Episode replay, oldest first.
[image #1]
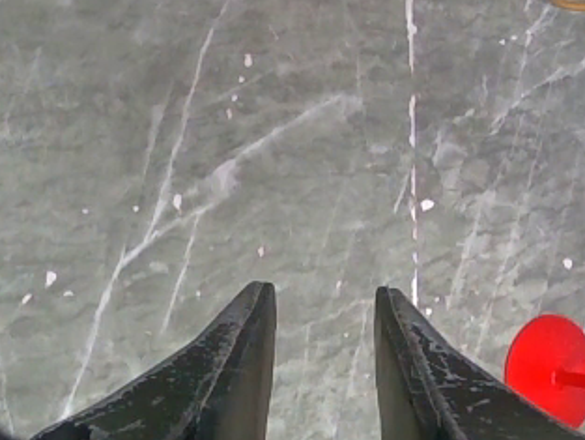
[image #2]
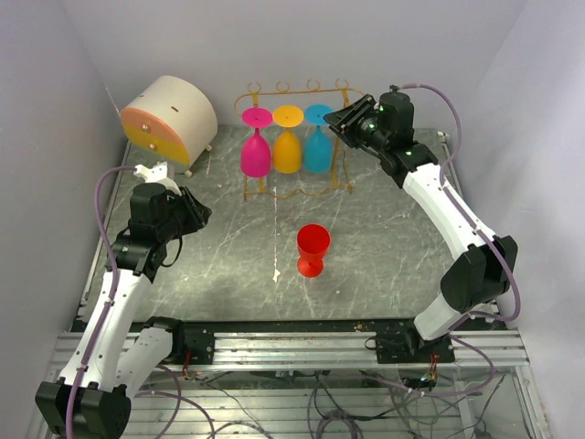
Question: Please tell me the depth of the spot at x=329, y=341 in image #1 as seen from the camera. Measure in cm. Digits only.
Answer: 38.1

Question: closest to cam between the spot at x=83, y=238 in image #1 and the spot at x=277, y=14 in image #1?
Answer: spot at x=83, y=238 in image #1

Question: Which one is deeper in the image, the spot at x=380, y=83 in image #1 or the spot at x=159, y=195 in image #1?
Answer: spot at x=380, y=83 in image #1

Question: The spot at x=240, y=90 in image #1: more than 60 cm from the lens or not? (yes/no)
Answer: no

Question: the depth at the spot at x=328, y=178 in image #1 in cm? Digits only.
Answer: 38.9

